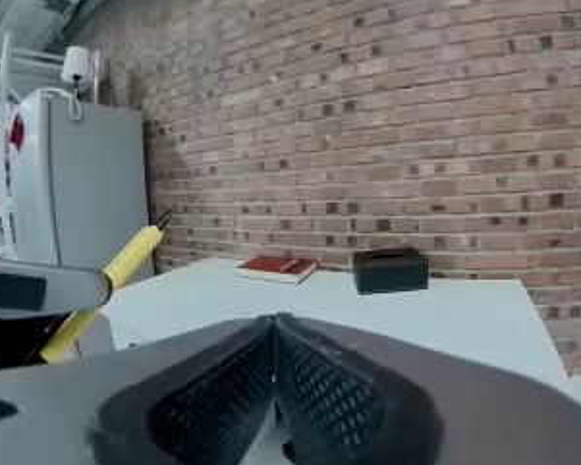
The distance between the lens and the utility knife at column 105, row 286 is 17.6 cm.
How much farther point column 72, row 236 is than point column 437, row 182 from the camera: 22.2 cm.
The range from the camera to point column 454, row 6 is 66.0 cm.
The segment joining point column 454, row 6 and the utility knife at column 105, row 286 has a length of 107.6 cm.
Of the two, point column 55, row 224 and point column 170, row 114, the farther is point column 170, row 114.
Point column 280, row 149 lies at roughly 105.1 cm from the camera.
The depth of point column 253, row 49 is 100.3 cm.
